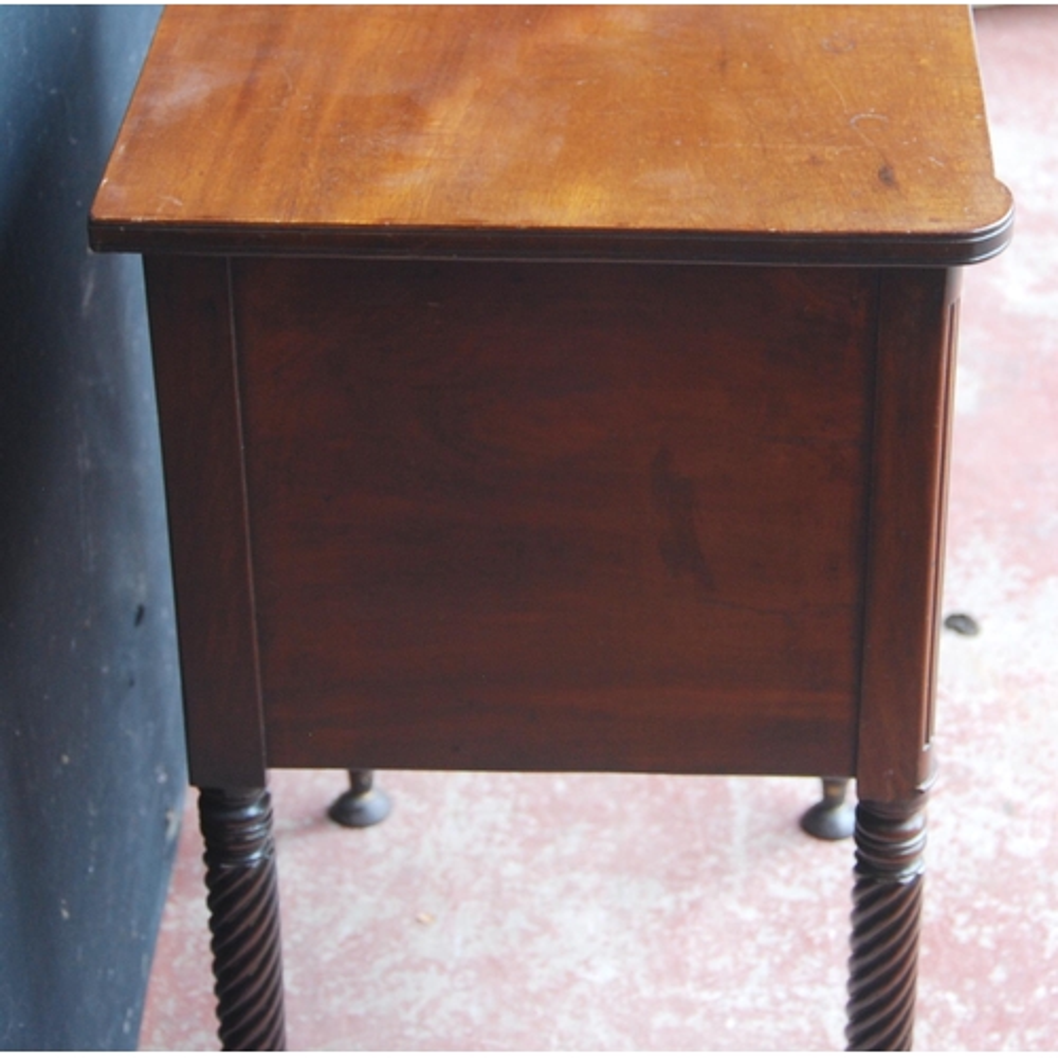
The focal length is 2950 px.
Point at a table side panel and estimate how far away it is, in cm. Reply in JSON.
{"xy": [557, 515], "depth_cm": 181.9}
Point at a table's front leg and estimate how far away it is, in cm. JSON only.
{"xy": [898, 644], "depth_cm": 183.8}
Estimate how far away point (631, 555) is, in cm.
183.0
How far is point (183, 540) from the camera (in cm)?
183.8
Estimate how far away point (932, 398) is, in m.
1.763
